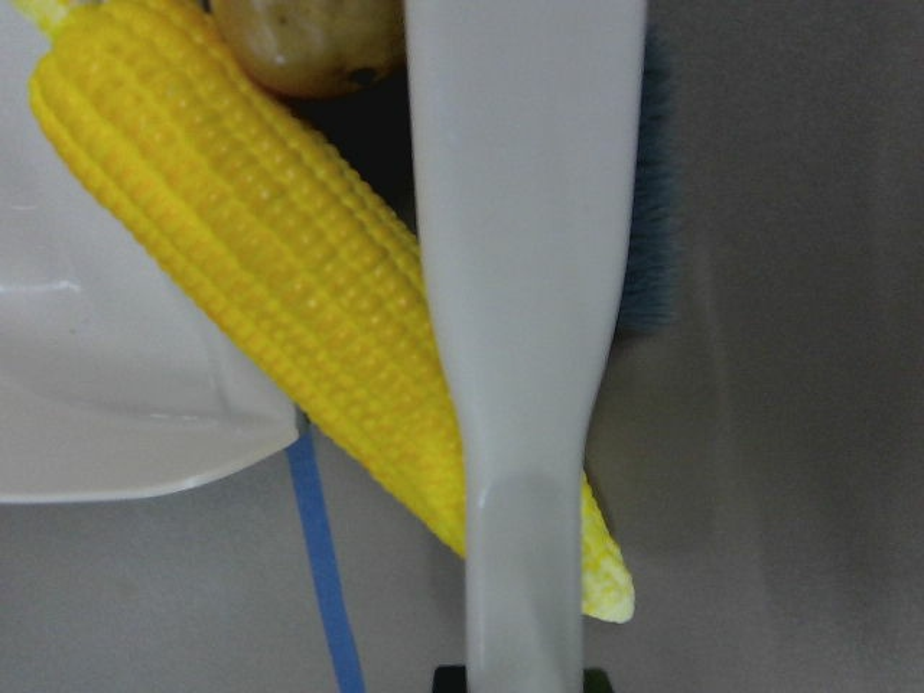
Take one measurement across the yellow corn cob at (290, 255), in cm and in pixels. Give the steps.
Physical size ≈ 4.6 cm
Opposite edges: (218, 325), (365, 185)
Apparent size = √((365 − 218)² + (325 − 185)²) = 203 px
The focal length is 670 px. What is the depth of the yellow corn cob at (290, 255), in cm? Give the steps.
Distance from the camera = focal length × physical size ÷ apparent size = 670 × 4.6 ÷ 203 = 15.2 cm
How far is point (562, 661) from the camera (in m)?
0.13
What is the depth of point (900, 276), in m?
0.15
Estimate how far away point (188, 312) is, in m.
0.21
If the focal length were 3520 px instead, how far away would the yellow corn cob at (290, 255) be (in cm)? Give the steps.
Distance from the camera = focal length × physical size ÷ apparent size = 3520 × 4.6 ÷ 203 = 79.8 cm
